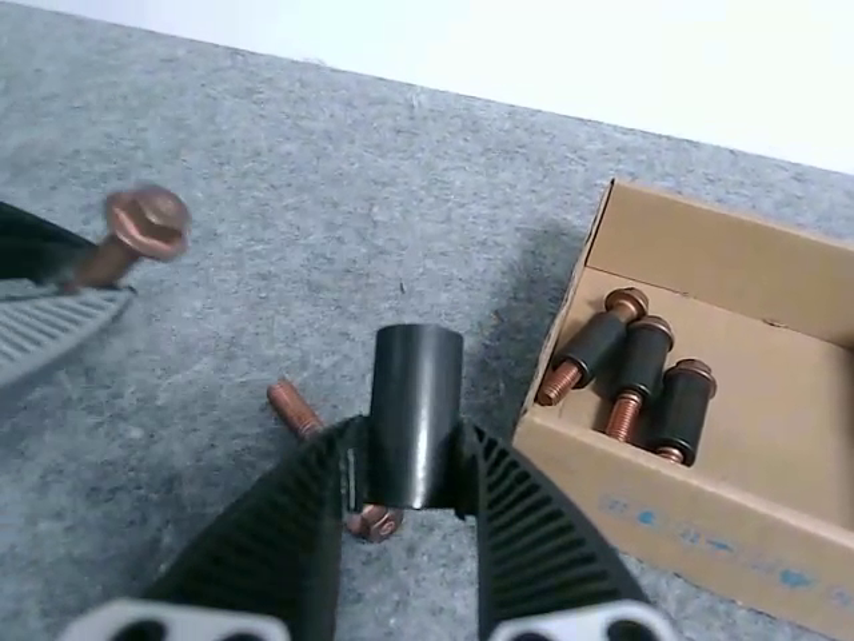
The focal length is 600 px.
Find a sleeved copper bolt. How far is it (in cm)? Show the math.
Position in the image: (589, 350)
Edges: (575, 334), (606, 361)
Size in pixels = sqrt((606 - 575)**2 + (361 - 334)**2) = 41 px
True size ~ 1.7 cm
Depth = focal length * true size / size in pixels = 600 * 1.7 / 41 = 24.9 cm
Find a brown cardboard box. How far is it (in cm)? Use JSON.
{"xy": [754, 524], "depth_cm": 16.7}
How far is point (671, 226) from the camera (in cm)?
27.9
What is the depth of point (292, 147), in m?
0.363
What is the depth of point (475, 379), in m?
0.250
